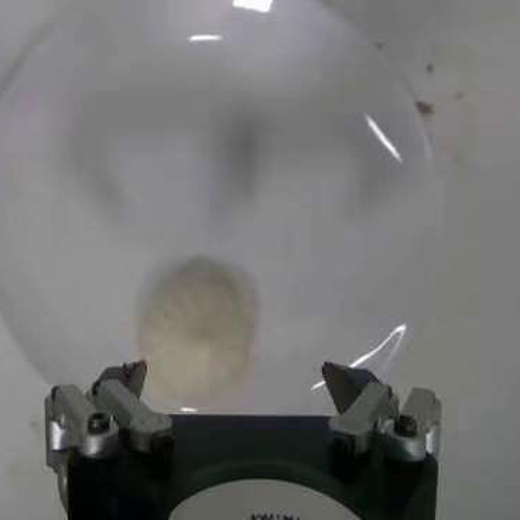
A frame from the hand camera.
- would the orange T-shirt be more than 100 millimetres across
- not in frame
- Planning a pinch grasp on the bun: how wide is it?
- 83 millimetres
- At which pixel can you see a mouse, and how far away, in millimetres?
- no mouse in this image
